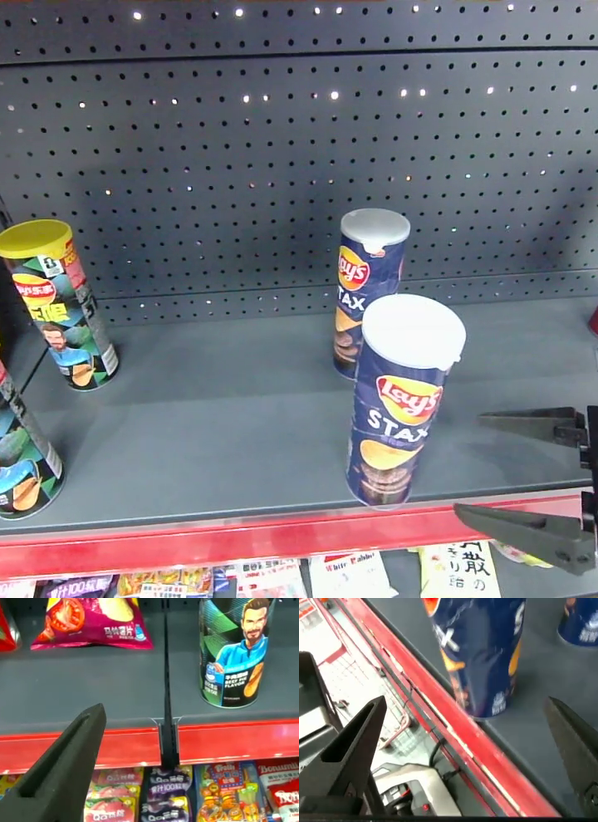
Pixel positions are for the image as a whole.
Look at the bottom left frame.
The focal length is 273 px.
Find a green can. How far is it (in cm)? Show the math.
Location: (238, 639)
Opposite edges: (200, 640), (268, 640)
Apparent size = 268 − 200 = 68 px
Real size ≈ 6.1 cm
Distance = focal length × real size ÷ apparent size = 273 × 6.1 ÷ 68 = 24.5 cm
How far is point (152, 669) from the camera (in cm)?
33.9
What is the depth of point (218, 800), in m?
0.622
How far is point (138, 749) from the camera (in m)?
0.265
